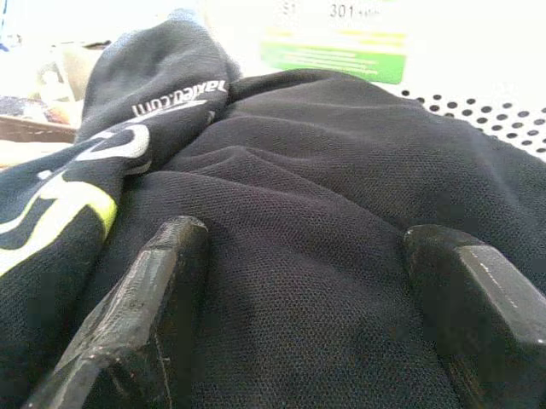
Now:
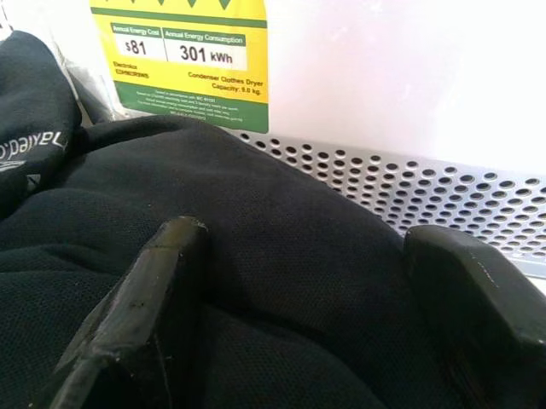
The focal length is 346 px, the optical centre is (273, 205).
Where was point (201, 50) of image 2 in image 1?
[350, 7]
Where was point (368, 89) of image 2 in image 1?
[514, 35]
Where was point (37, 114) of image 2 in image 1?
[204, 66]
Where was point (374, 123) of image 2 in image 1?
[513, 69]
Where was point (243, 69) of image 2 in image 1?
[388, 23]
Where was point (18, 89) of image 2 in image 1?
[187, 47]
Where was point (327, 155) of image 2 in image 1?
[456, 105]
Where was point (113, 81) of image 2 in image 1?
[258, 41]
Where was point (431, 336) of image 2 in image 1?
on the gripper
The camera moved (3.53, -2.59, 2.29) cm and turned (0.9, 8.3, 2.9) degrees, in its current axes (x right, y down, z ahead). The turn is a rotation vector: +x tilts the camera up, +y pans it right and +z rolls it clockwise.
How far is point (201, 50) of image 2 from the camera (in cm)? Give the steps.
Same point in image 1: (350, 7)
Lens distortion: small
Corrected for the turn = (350, 7) rotated by (-0.9, -8.3, -2.9) degrees = (289, 16)
Disparity in x = 289 - 201 = 88 px
Pixels from centre = 289 - 273 = 16 px
Depth = (focal length · move right - pixels from centre · move ahead) / disparity = (346 · 3.53 - 16 · 2.29) / 88 = (1221.38 - 36.64) / 88 = 1184.74 / 88 = 13.5 cm
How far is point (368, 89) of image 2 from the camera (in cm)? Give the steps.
Same point in image 1: (514, 35)
Lens distortion: small
Corrected for the turn = (514, 35) rotated by (-0.9, -8.3, -2.9) degrees = (437, 45)
Disparity in x = 437 - 368 = 69 px
Pixels from centre = 437 - 273 = 164 px
Depth = (focal length · move right - pixels from centre · move ahead) / disparity = (346 · 3.53 - 164 · 2.29) / 69 = (1221.38 - 375.56) / 69 = 845.82 / 69 = 12.3 cm
